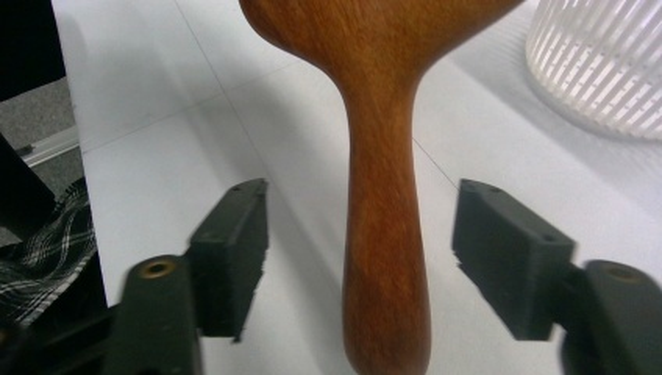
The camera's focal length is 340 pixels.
### If I drew a straight line from pixel x=439, y=328 to the brush handle at pixel x=387, y=258, how long would it be (centimeters)?
9 centimetres

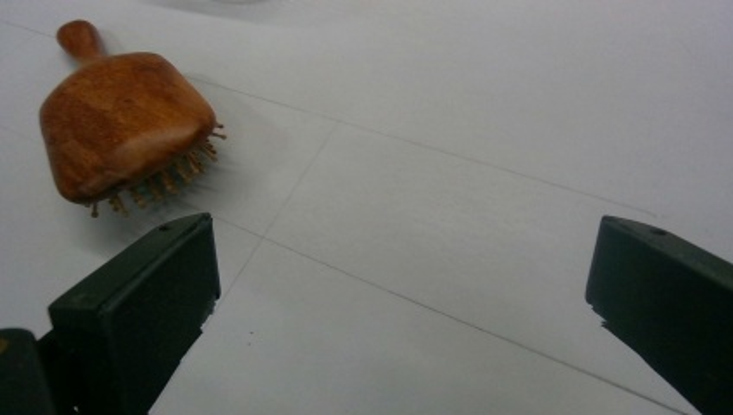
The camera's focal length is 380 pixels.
### If I drew a straight line from pixel x=597, y=191 to the hairbrush at pixel x=121, y=121, how long would it be (centimeters)?
26 centimetres

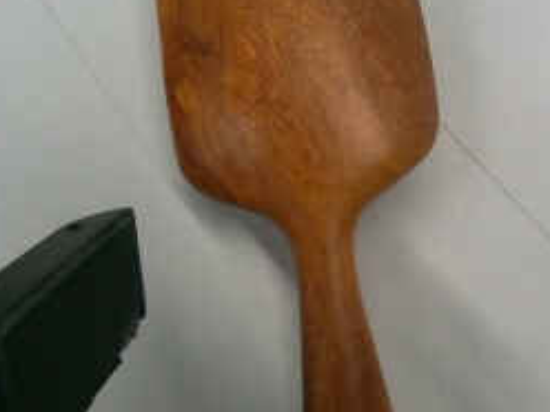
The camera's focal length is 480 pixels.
### If I drew a straight line from pixel x=442, y=193 to the wooden hairbrush at pixel x=309, y=103, how long would it be (centimeters)?
6 centimetres

